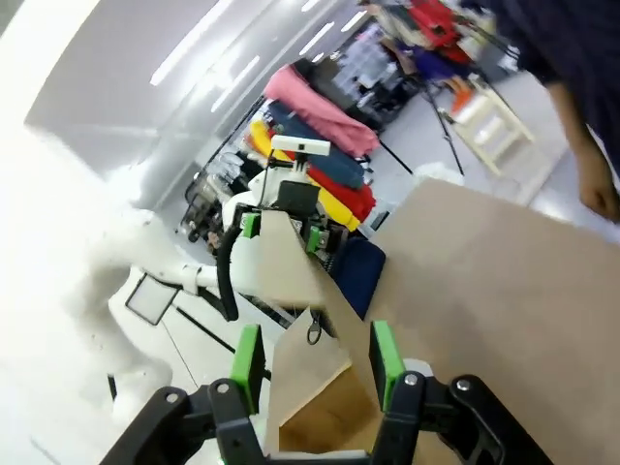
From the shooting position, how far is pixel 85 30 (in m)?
1.521

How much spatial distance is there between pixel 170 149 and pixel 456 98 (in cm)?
392.9

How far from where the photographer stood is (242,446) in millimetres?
82

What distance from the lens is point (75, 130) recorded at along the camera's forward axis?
2.205 metres

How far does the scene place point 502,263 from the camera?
0.408 metres

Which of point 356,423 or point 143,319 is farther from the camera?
point 143,319

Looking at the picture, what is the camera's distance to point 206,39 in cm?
310.4

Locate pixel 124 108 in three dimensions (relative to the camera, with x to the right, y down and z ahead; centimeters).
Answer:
(-168.2, -117.9, 272.3)

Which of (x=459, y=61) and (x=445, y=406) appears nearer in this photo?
(x=445, y=406)

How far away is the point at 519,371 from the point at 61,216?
1.883m

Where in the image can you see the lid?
(290,271)

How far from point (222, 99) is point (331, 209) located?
400.5cm

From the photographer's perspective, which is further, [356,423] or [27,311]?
[27,311]

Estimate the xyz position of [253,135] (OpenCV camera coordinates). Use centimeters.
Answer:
(-29.5, -54.1, 175.8)

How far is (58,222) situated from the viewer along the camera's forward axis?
1.413 meters

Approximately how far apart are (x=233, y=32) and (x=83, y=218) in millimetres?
3019

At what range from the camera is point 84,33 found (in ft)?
5.043

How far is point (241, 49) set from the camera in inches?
163.03
